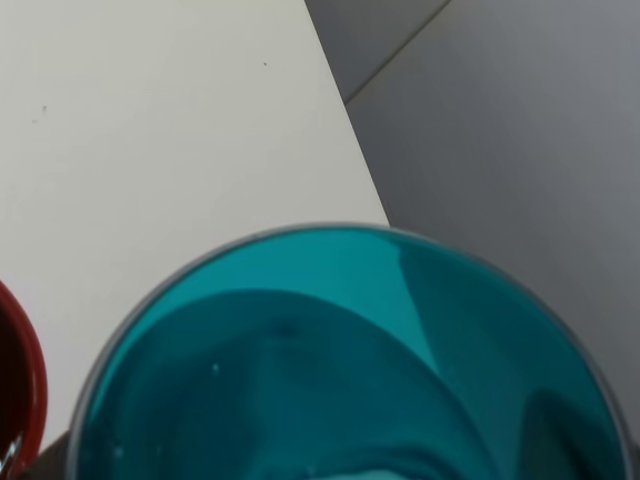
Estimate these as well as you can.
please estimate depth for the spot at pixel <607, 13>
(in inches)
15 inches
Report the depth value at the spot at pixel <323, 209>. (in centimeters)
33 centimeters
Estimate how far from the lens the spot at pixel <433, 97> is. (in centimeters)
48 centimeters
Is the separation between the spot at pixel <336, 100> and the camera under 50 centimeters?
yes
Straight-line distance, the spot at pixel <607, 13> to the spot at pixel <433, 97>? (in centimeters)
13 centimeters
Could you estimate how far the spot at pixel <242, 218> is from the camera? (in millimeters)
302 millimeters
